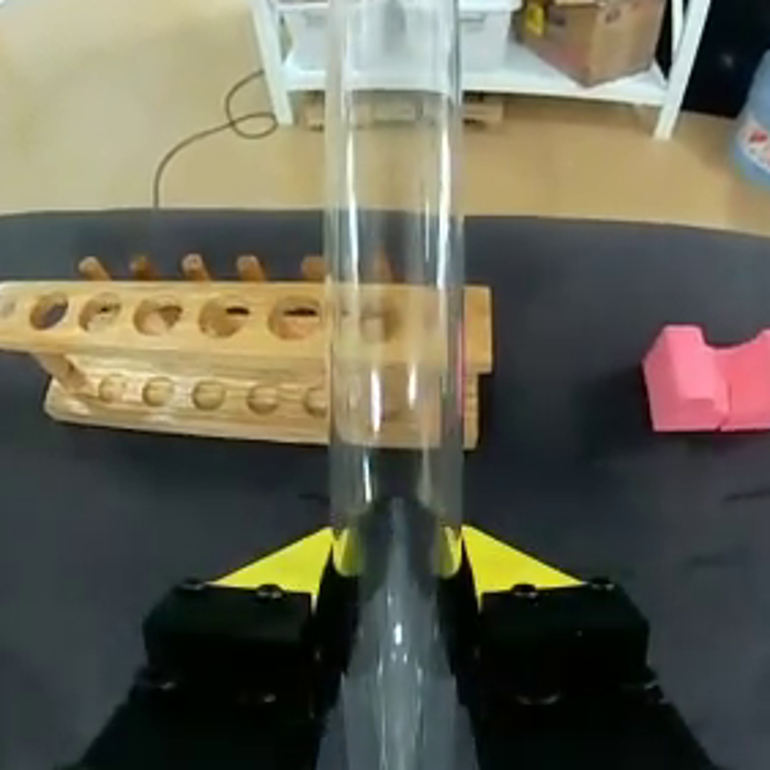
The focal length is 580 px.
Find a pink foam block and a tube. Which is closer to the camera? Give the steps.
Pink foam block: at (752, 386), depth ≈ 26.2 cm
Tube: at (391, 105), depth ≈ 9.1 cm
Compare the depths: 9.1 < 26.2
Closer: tube
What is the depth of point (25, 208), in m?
1.56
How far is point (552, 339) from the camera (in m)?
0.31
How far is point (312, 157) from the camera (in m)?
1.57
